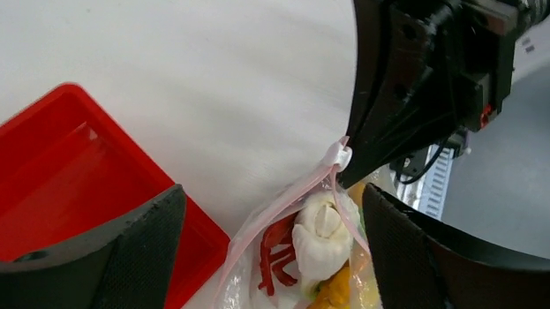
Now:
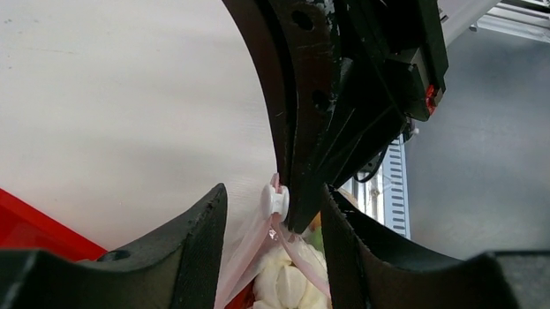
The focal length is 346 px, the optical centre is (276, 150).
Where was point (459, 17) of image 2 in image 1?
[547, 52]
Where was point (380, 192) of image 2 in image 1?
[417, 198]
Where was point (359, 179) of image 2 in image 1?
[401, 180]
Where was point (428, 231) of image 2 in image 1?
hidden
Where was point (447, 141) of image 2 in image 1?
[495, 168]
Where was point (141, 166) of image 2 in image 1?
[211, 118]
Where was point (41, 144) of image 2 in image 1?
[131, 77]
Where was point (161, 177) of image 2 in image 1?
[225, 131]
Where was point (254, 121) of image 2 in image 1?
[318, 103]
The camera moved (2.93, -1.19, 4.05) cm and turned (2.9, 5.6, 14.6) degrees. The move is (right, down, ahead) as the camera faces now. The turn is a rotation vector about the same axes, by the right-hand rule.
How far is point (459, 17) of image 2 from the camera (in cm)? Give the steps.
Match in image 1: (547, 52)
Lens distortion: small
Corrected for the turn = (547, 52) rotated by (-2.9, -5.6, -14.6) degrees = (465, 20)
Parallax in x = 465 - 459 = 6 px, too small to triangulate
Depth ≈ 37.4 cm
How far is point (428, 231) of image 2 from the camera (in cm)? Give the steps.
Match in image 1: hidden, so can't triangulate
Depth ≈ 50.7 cm
